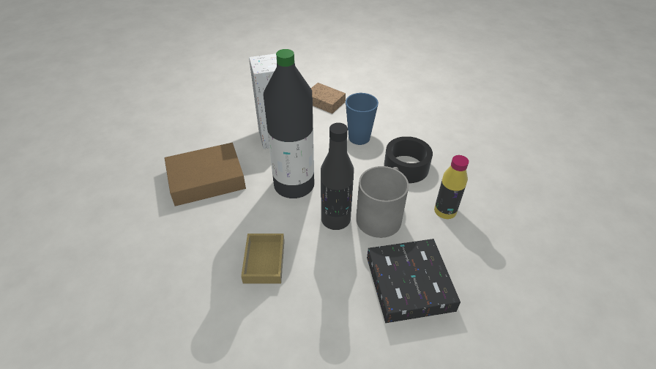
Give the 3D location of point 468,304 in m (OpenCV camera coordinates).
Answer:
(0.241, 0.207, 0.763)

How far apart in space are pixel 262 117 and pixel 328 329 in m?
0.479

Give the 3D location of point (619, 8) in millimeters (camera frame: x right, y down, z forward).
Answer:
(1035, -626, 1578)

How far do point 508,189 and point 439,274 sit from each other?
1.014 feet

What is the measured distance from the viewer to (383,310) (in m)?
0.741

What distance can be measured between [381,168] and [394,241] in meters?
0.143

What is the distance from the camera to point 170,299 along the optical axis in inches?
30.17

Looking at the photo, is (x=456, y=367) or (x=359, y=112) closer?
(x=456, y=367)

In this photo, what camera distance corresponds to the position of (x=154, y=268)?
2.659 ft

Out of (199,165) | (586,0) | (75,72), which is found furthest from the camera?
(586,0)

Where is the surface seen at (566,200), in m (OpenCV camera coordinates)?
(0.501, 0.035, 0.933)

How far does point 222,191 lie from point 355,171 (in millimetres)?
293

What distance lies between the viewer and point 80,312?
0.748 m

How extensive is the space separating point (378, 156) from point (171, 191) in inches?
18.07

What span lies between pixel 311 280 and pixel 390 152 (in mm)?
337

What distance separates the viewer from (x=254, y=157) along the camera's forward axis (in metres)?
1.020

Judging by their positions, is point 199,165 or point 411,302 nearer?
point 411,302

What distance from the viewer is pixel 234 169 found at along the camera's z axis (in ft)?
3.062

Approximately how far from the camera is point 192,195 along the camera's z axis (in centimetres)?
91.1

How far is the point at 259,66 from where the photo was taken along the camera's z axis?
916 millimetres

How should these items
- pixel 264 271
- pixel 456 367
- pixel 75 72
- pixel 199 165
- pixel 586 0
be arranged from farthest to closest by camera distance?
pixel 586 0 → pixel 75 72 → pixel 199 165 → pixel 264 271 → pixel 456 367

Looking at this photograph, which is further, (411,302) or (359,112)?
(359,112)

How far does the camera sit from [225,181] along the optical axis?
36.01 inches
